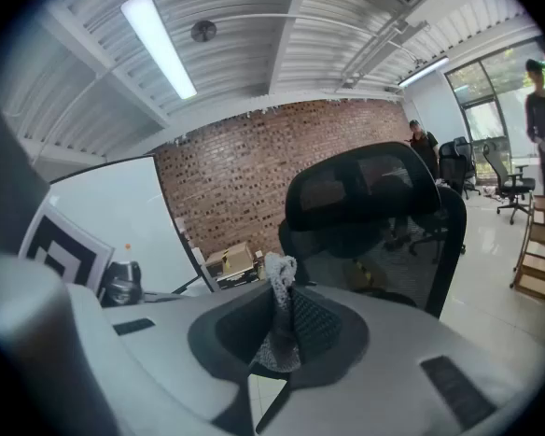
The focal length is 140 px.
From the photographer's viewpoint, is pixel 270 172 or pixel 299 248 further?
pixel 270 172

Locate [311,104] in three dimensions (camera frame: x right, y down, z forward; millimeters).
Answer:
(578, -1767, 1752)

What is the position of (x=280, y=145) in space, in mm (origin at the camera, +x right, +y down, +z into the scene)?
(100, -998, 1784)

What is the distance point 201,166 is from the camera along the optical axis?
1690mm

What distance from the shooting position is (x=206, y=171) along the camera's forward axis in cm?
170.8

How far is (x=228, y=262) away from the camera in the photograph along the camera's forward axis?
145.8cm

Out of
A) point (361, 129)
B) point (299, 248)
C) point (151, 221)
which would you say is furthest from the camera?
point (361, 129)

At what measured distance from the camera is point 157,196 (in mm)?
704

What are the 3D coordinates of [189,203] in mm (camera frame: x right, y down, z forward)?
(-1099, -191, 1729)

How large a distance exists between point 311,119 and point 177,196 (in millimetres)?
2203

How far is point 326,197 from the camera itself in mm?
286

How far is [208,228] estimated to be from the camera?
1798 millimetres

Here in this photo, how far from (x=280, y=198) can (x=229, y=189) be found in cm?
68.6

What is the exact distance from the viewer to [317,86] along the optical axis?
171.2 centimetres

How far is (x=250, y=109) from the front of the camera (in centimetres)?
166.3

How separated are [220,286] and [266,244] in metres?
0.79

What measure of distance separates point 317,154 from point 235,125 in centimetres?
122.7

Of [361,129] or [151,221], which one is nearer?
[151,221]

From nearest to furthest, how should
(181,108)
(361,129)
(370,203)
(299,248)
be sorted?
(370,203)
(299,248)
(181,108)
(361,129)

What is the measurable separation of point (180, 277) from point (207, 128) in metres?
1.83

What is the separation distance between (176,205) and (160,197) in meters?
1.18

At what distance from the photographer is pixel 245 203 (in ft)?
5.97
